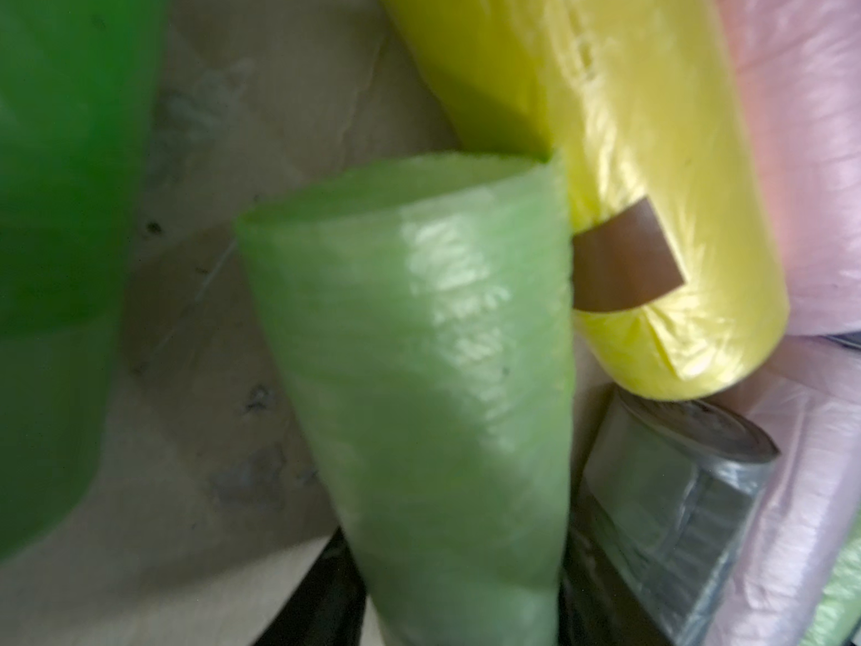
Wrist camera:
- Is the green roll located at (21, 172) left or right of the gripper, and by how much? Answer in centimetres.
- It's 4.1 cm left.
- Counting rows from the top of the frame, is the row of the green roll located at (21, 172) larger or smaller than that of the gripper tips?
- The row number is smaller for the green roll located at (21, 172).
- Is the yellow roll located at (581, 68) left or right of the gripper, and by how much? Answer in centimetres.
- It's 1.6 cm right.
